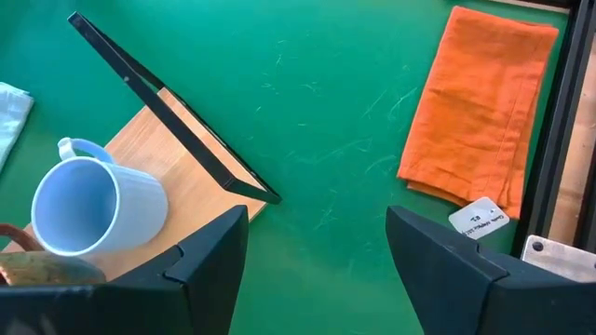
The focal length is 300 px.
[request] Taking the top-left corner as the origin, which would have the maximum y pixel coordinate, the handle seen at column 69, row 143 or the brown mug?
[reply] the brown mug
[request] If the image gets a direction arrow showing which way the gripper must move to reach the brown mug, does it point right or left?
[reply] left
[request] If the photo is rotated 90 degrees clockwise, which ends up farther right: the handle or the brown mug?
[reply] the handle
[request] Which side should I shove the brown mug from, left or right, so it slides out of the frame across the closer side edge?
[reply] right
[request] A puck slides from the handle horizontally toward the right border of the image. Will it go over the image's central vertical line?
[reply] yes
